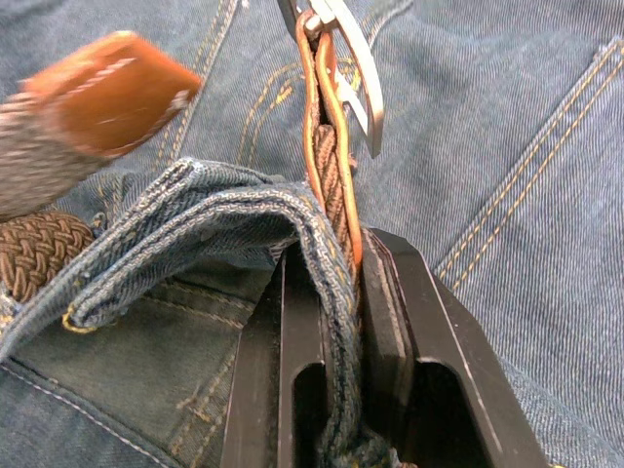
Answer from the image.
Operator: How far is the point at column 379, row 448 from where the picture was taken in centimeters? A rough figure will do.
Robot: Approximately 6 cm.
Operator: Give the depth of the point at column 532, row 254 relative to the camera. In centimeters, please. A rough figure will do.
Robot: Approximately 13 cm.
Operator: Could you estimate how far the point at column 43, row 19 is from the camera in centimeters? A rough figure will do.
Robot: Approximately 24 cm.
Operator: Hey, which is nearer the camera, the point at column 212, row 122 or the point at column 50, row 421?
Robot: The point at column 50, row 421.
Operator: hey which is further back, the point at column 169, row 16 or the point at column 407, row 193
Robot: The point at column 169, row 16.
